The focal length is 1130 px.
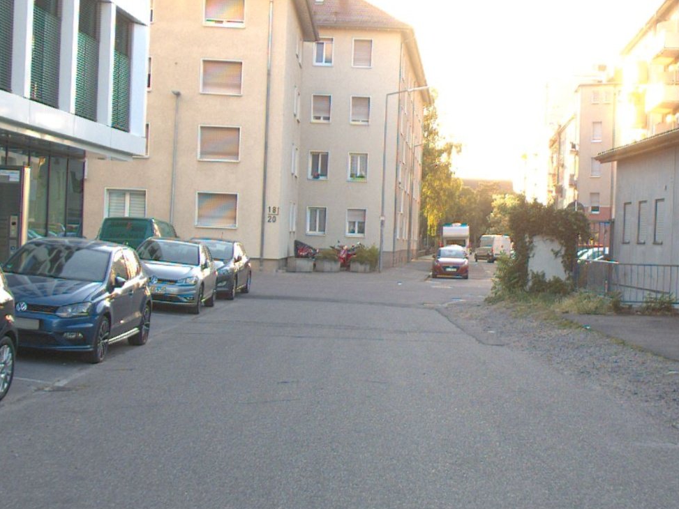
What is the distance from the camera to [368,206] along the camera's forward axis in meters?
65.5

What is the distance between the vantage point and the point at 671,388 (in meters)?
12.3

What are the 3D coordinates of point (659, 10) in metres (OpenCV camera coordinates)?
(19.33, -14.08, 66.76)

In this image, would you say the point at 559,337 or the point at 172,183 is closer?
the point at 559,337

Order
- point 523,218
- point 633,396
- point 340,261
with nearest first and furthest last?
point 633,396, point 523,218, point 340,261

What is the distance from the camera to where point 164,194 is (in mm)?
49254

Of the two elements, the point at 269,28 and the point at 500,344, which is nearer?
the point at 500,344

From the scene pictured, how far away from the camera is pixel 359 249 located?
2144 inches

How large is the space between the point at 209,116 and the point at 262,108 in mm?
2286

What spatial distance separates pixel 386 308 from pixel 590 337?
10596 millimetres

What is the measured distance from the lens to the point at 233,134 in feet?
162

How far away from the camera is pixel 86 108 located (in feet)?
89.9

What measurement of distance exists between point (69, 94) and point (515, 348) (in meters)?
12.8

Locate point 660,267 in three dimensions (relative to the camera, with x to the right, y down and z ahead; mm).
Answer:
(7663, 299, 26452)

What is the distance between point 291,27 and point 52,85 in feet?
89.8

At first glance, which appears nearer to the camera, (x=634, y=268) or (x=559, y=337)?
(x=559, y=337)

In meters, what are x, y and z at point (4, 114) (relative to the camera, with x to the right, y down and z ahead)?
(-6.38, -2.57, 22.08)

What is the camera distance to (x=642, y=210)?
28.4 metres

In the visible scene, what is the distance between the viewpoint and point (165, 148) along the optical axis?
49.3 m

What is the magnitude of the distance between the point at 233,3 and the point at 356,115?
17.5m

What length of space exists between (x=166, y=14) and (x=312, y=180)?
18.5 meters

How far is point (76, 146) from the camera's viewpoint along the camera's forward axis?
26.8 m

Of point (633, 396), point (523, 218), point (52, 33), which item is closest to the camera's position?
point (633, 396)
